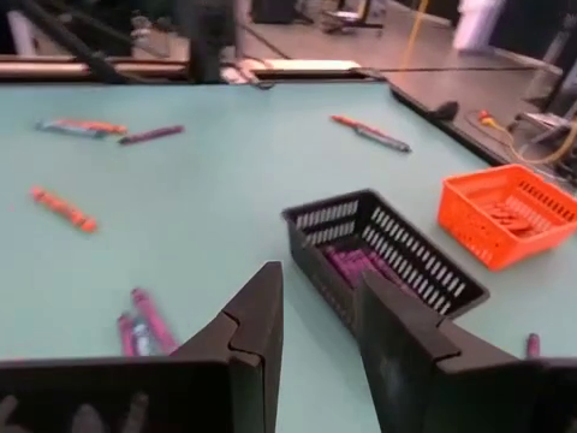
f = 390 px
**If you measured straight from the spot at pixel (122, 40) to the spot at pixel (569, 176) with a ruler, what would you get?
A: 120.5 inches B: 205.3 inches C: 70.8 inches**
A: 120.5 inches

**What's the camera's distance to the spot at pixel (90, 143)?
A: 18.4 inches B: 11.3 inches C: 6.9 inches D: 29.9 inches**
A: 18.4 inches

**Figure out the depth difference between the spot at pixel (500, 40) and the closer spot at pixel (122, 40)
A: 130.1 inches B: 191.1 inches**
A: 130.1 inches

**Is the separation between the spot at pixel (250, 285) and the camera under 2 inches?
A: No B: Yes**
A: No

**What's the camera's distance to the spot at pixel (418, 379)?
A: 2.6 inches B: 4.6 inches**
A: 2.6 inches

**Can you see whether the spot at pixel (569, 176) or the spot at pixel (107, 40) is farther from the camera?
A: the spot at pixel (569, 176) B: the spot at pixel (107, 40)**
A: the spot at pixel (569, 176)

